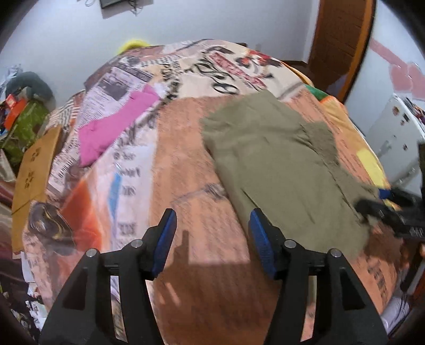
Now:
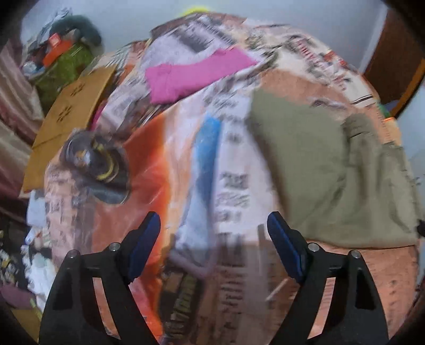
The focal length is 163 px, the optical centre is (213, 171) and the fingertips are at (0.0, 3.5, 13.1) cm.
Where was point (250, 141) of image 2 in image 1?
[140, 190]
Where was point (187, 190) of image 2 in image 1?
[109, 237]
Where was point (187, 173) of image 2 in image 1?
[107, 223]
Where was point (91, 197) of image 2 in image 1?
[53, 252]
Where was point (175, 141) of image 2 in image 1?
[97, 197]
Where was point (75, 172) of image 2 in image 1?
[40, 236]
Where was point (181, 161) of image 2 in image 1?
[102, 214]
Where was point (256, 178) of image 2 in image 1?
[142, 224]
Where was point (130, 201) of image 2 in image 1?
[77, 251]
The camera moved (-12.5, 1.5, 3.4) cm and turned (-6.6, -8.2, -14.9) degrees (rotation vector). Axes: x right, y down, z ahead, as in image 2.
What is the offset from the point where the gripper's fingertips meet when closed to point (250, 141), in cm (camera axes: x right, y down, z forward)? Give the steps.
Same point in image 1: (140, 190)
Lens distortion: too large to triangulate
Estimated depth ≈ 20.2 cm
Right of the camera = (x − centre x) × depth ÷ focal length = (250 − 213) × 20.2 ÷ 163 = 4.6 cm
Down from the camera = (y − centre y) × depth ÷ focal length = (141 − 171) × 20.2 ÷ 163 = -3.7 cm
From the fingertips = (right, down, depth) − fingertips = (4.6, -3.7, 20.2) − (0.0, 3.5, 13.1) = (4.6, -7.2, 7.1) cm
Between the fingers? no
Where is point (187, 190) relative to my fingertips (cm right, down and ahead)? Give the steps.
Same point in image 1: (109, 237)
Lens distortion: too large to triangulate
Estimated depth ≈ 21.3 cm
Right of the camera = (x − centre x) × depth ÷ focal length = (187 − 213) × 21.3 ÷ 163 = -3.4 cm
Down from the camera = (y − centre y) × depth ÷ focal length = (190 − 171) × 21.3 ÷ 163 = 2.5 cm
From the fingertips = (right, down, depth) − fingertips = (-3.4, 2.5, 21.3) − (0.0, 3.5, 13.1) = (-3.4, -1.0, 8.2) cm
Between the fingers? no
